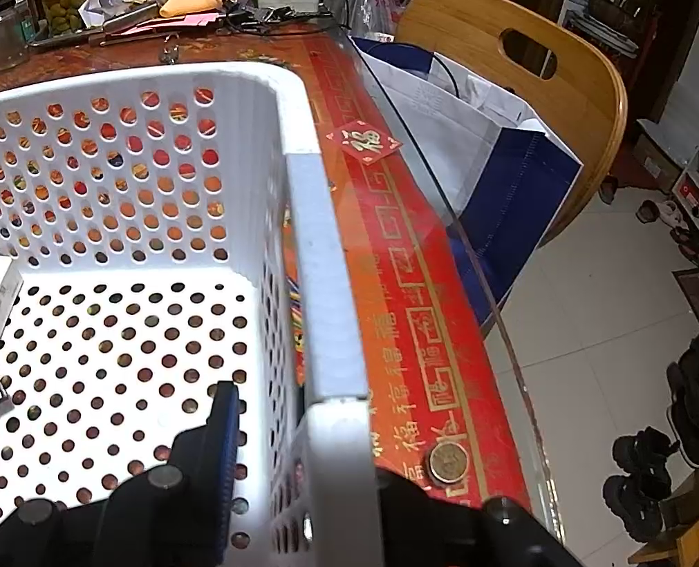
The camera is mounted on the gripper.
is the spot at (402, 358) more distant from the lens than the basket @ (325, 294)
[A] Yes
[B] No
A

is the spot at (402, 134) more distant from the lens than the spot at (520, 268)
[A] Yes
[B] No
B

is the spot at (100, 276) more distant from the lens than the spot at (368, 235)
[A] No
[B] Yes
A

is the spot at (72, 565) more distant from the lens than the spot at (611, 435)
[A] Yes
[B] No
B

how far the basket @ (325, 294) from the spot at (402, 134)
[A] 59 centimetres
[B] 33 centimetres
B

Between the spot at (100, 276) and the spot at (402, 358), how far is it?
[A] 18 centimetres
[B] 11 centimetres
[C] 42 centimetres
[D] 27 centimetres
A

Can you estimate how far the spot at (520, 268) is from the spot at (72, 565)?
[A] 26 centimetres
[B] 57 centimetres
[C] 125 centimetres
B

